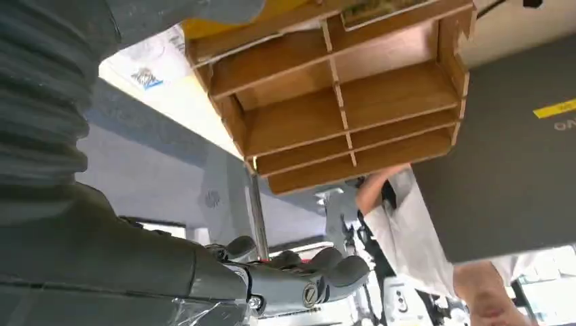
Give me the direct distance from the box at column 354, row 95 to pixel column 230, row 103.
0.114 metres.
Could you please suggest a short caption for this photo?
Robot hand near a compartmented organizer
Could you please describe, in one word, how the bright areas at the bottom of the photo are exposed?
Overexposed
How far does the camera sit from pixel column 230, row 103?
0.267 metres.
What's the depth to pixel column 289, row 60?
0.219 metres.
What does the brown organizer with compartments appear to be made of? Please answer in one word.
Wood
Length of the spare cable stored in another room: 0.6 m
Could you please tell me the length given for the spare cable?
The spare cable is 0.6 m long.
